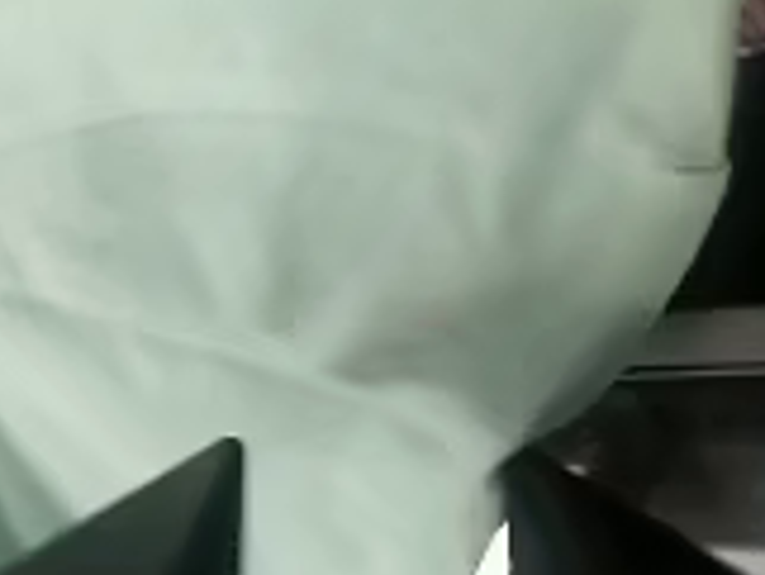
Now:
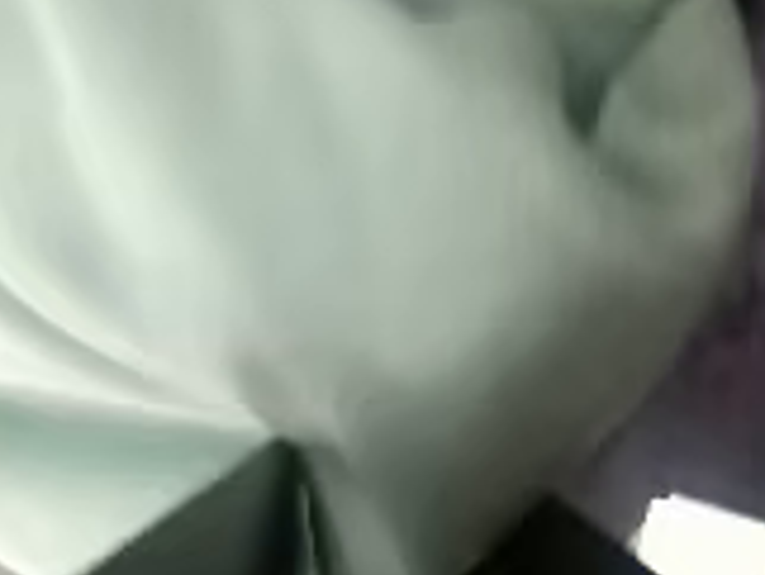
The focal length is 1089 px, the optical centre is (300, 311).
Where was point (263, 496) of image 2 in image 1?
on the gripper
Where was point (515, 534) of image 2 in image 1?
on the gripper
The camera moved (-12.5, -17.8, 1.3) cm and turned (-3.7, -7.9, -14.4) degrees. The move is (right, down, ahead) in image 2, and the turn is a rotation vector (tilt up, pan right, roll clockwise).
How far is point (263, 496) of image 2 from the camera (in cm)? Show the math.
In image 1: it moves with the camera, so can't triangulate
Depth by eye ≈ 14.0 cm
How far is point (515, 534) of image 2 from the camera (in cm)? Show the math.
In image 1: it moves with the camera, so can't triangulate
Depth by eye ≈ 13.1 cm
